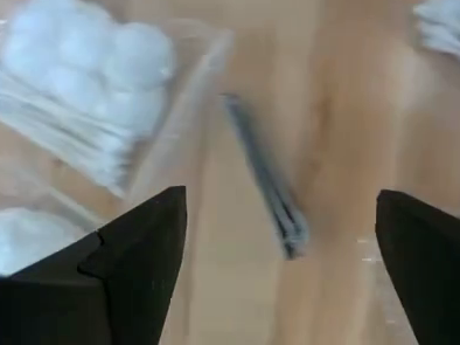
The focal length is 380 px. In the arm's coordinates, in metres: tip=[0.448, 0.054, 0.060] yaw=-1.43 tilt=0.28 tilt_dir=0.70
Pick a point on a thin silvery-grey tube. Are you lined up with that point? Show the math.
Thin silvery-grey tube: pixel (265, 174)
Going straight down, the gripper lands at: (292, 158)
Gap right in the image ≈ -0.011 m
Gap up in the image ≈ -0.006 m
Image right, in the arm's axes = (cos(yaw), sin(yaw)) = (cos(-1.43), sin(-1.43)) = (0.140, -0.990)
Image up, in the arm's axes = (-sin(yaw), cos(yaw)) = (0.990, 0.140)
Move = gap right · image right + gap up · image up = -0.011 · (0.140, -0.990) + (-0.006) · (0.990, 0.140) = (-0.007, 0.010) m
Target = tip + move = (0.448, 0.054) + (-0.007, 0.010) = (0.441, 0.064) m
Length of the move = √((-0.007)² + 0.010²) = 0.012 m
Lined up (within 0.02 m)? 0.012 < 0.02, so yes
